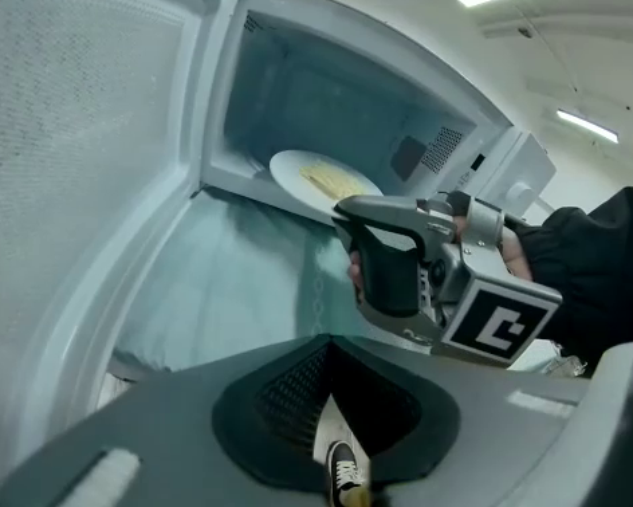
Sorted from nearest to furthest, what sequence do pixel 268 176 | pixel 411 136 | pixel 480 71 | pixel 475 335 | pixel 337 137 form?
pixel 475 335 < pixel 480 71 < pixel 268 176 < pixel 411 136 < pixel 337 137

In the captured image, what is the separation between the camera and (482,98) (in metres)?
0.141

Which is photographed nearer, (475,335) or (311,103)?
(475,335)

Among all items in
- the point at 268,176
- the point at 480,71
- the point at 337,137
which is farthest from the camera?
the point at 337,137

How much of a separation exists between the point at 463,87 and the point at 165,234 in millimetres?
346

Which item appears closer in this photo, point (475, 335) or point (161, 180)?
point (475, 335)

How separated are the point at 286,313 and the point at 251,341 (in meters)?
0.043

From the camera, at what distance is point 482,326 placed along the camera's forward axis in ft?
0.326

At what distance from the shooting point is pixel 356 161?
0.426 metres

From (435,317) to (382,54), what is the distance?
0.234 meters

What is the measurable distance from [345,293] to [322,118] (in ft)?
1.181

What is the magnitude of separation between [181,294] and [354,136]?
0.423m

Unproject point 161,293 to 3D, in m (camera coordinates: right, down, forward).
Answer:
(-0.135, 0.036, 0.154)

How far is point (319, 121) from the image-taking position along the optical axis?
37.7 centimetres

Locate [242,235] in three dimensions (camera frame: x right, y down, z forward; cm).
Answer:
(-8.8, -2.1, 23.2)

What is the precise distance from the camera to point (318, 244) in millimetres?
271

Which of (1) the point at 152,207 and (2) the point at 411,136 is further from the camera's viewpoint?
(2) the point at 411,136

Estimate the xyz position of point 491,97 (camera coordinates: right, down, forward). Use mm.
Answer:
(188, -167, 136)

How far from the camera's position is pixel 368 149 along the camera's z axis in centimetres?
40.9

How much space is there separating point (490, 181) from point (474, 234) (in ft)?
0.442

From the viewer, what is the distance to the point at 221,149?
0.807 ft

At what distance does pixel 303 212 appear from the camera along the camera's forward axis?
0.273m

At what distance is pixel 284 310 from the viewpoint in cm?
19.4
